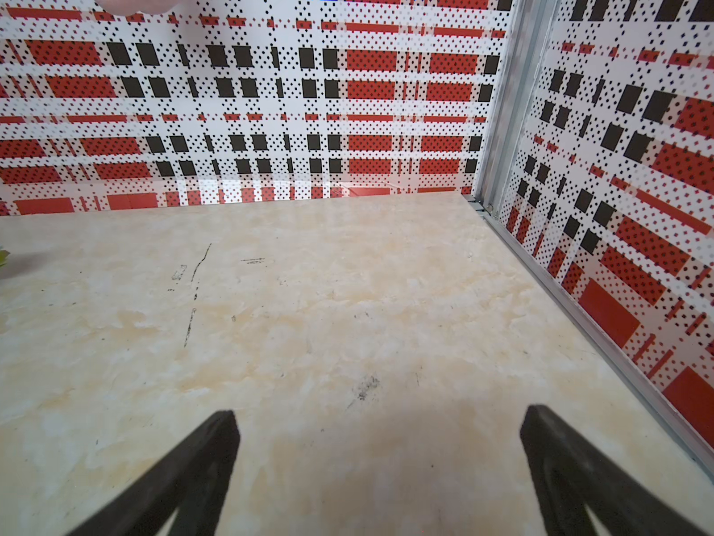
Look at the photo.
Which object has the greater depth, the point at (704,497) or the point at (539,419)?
Looks like the point at (704,497).
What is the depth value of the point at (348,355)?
Looks like 25.1 centimeters.
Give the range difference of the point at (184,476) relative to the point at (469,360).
Approximately -16.7 centimeters.
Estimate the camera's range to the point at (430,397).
The camera is 22.2 centimeters from the point at (430,397).
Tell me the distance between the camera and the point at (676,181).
Looks like 23.4 centimeters.
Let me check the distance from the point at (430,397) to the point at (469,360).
approx 4.8 centimeters
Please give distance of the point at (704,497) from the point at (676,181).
Somewhere around 21.7 centimeters.
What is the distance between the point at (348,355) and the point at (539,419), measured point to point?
I get 17.0 centimeters.
